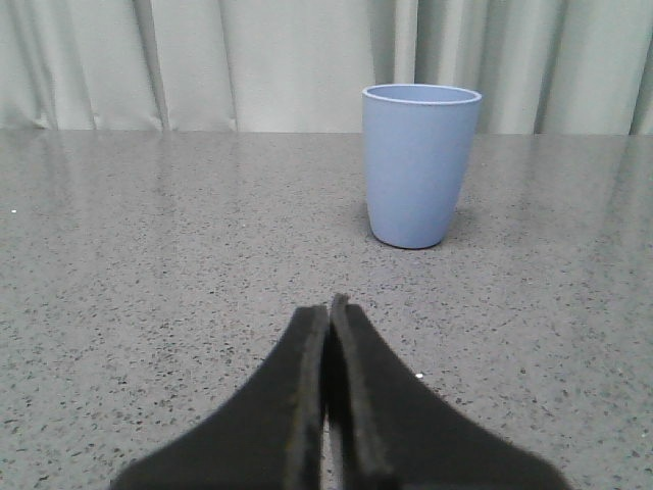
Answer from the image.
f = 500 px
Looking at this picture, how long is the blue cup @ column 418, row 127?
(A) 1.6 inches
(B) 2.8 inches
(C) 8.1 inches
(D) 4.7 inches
D
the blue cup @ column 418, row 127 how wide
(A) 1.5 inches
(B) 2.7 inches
B
